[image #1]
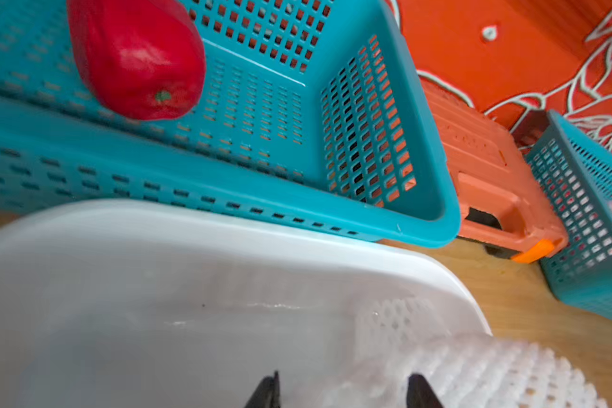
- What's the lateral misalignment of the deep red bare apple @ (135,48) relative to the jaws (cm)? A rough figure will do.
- left 11 centimeters
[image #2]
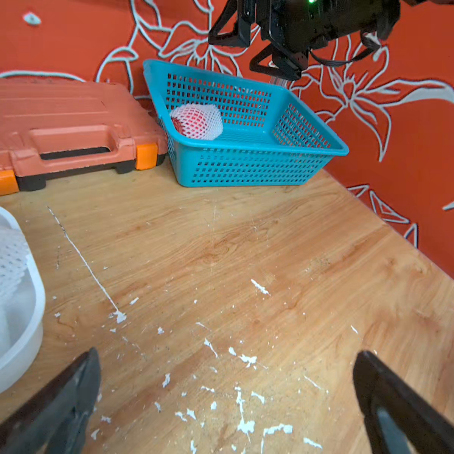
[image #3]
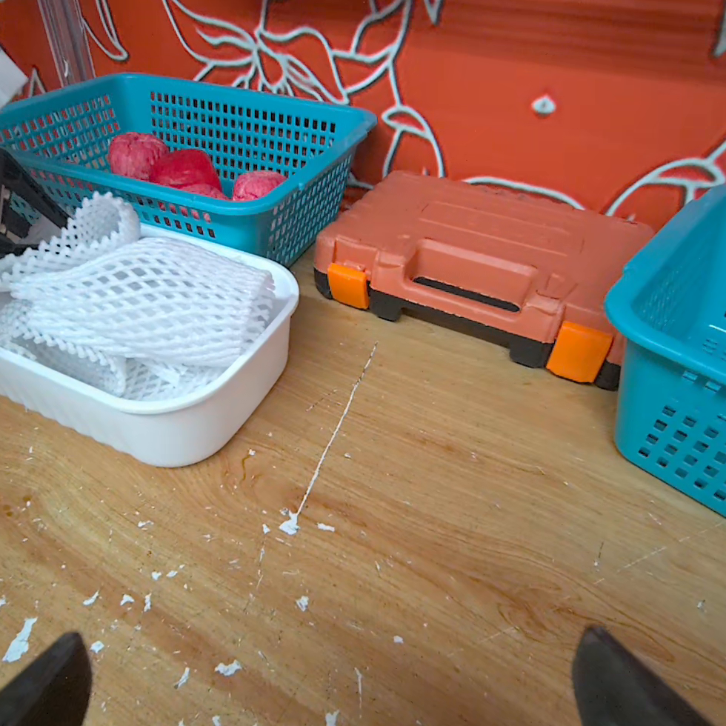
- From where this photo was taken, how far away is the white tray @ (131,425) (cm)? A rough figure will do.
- about 28 centimeters
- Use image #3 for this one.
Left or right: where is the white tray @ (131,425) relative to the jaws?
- left
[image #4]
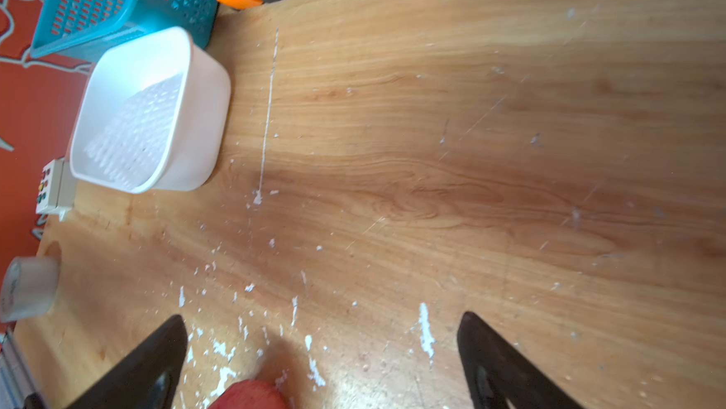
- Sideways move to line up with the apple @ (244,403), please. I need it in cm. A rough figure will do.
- left 6 centimeters
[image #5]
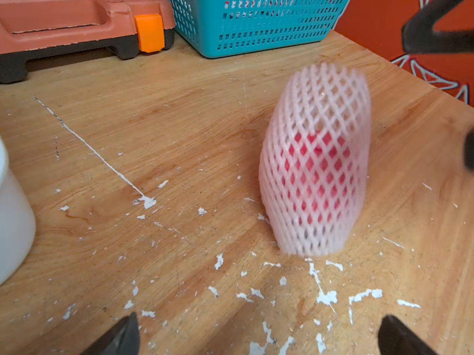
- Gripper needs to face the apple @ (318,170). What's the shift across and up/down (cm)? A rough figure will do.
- right 4 centimeters, then up 3 centimeters
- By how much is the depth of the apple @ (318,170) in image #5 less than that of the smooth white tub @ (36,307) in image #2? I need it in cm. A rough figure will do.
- 4 centimeters
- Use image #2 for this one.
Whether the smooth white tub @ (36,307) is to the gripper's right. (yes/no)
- no
